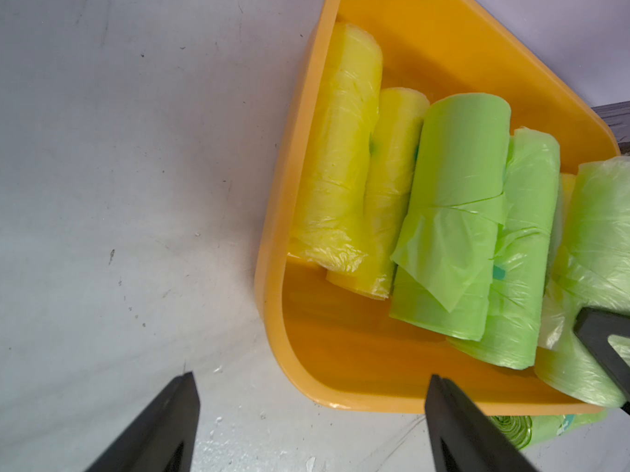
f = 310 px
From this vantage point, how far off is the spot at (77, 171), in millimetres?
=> ~162 mm
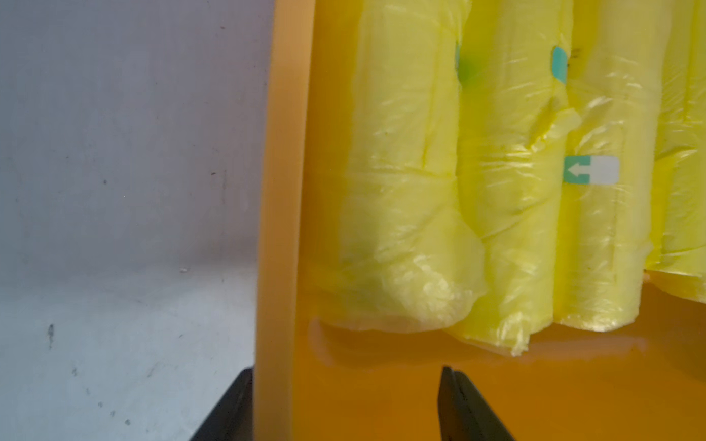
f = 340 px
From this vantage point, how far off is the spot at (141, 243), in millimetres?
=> ~124 mm
